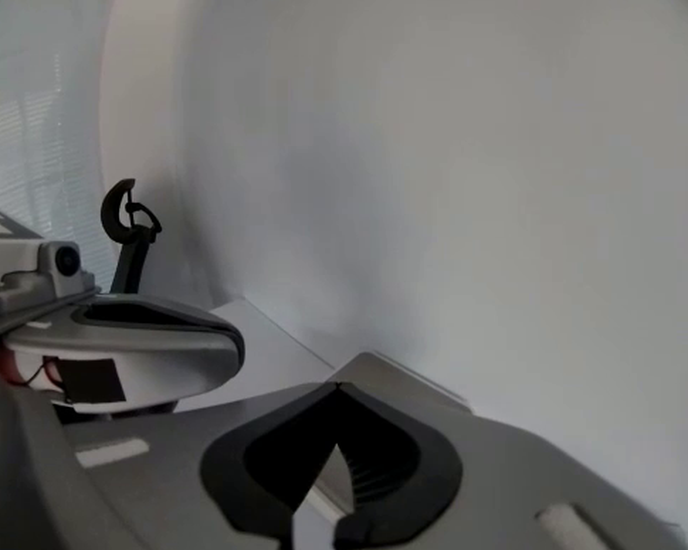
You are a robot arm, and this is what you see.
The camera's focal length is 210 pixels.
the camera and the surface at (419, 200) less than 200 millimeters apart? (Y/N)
Y.

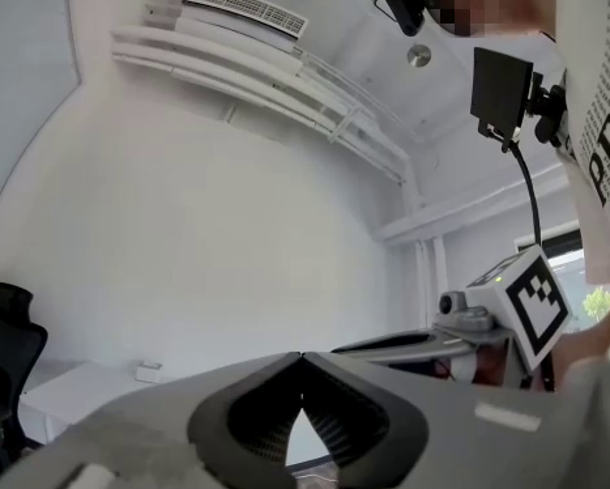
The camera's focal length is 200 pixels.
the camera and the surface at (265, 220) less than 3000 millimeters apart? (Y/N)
Y.

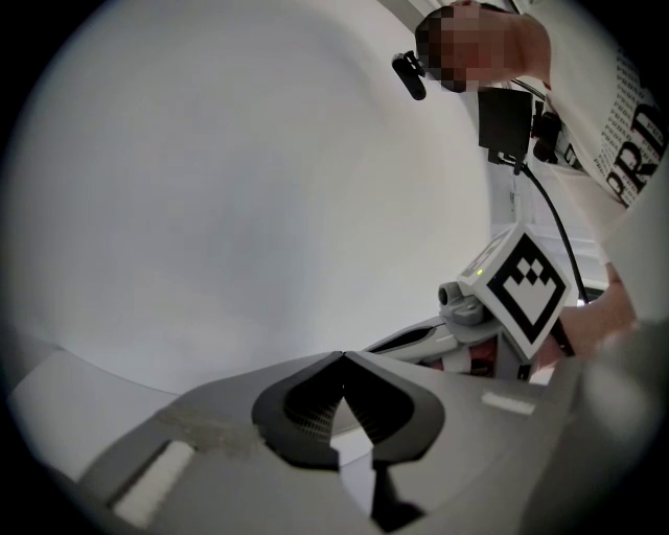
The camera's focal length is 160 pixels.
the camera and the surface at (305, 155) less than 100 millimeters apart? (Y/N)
N.

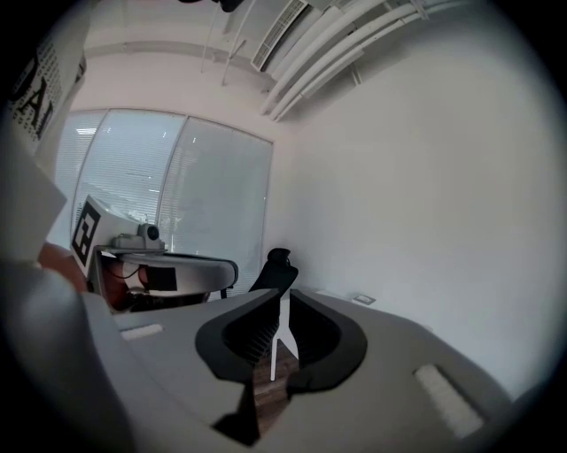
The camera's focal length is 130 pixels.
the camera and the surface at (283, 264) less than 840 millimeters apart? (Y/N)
N.

